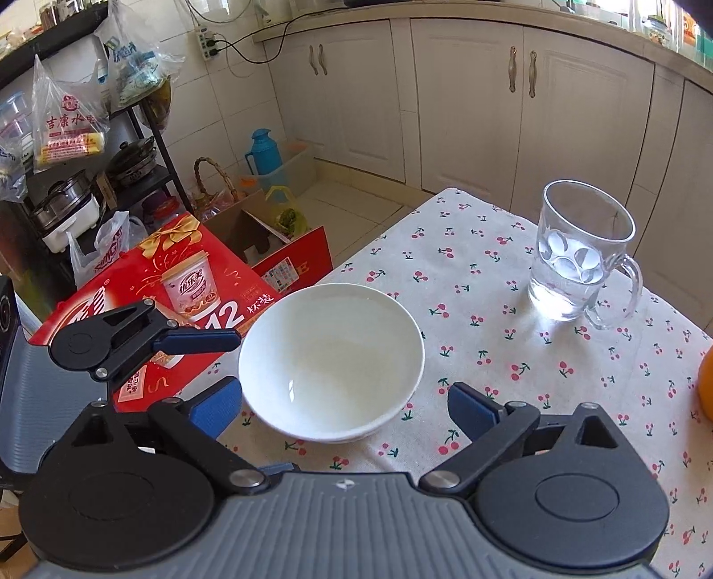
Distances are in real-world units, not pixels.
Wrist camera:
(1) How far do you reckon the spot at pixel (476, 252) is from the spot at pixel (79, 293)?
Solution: 0.573 metres
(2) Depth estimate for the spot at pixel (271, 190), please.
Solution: 1.169 metres
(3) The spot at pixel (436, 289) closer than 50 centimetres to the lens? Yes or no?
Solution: yes
